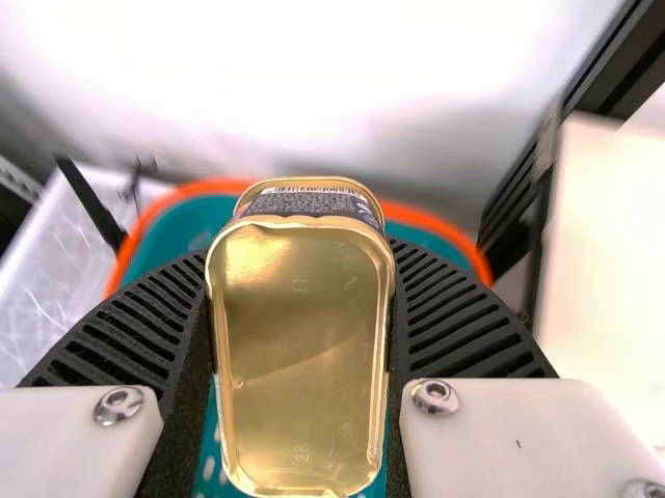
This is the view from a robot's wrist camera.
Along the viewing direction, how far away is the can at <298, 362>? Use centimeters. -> Approx. 10.9 cm.
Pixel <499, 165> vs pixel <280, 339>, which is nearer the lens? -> Pixel <280, 339>.
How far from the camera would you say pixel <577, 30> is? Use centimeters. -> Approx. 28.9 cm.
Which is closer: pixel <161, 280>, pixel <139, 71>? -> Pixel <161, 280>.
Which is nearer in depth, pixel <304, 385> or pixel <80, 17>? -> Pixel <304, 385>.
